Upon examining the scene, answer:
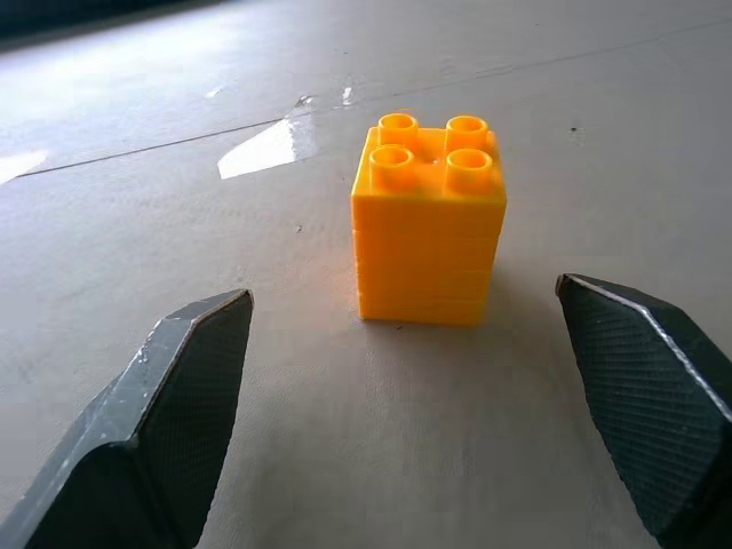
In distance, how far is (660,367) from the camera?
6.7cm

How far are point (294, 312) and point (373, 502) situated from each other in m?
0.055

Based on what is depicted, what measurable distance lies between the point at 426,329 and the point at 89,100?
0.878 feet

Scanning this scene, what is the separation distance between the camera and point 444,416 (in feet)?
0.320

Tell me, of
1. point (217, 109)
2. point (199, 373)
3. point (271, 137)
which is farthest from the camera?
point (217, 109)

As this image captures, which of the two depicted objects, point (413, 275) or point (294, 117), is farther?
point (294, 117)

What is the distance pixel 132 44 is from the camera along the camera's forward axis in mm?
362

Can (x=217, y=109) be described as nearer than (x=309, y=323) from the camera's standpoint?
No

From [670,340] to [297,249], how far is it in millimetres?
104

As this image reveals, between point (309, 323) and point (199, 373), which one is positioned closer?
point (199, 373)

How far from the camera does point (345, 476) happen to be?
0.089 metres

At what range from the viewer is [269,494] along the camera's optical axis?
0.086m

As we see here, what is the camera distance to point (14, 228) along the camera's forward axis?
0.541 feet

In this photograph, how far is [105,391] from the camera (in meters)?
0.063

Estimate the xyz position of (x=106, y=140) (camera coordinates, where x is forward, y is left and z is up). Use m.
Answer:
(0.221, 0.129, 0.068)

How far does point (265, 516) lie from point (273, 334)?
0.150ft

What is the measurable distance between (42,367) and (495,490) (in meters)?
0.112

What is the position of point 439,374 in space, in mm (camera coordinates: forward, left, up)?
(106, -17, -23)

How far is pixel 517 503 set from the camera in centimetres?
8.2

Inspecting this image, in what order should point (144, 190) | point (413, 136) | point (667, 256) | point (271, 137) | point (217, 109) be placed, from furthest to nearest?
point (217, 109) → point (271, 137) → point (144, 190) → point (667, 256) → point (413, 136)

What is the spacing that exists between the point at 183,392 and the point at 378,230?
0.176ft

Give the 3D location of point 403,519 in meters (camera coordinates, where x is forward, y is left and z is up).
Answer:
(0.082, -0.007, -0.045)

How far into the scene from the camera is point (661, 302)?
74mm
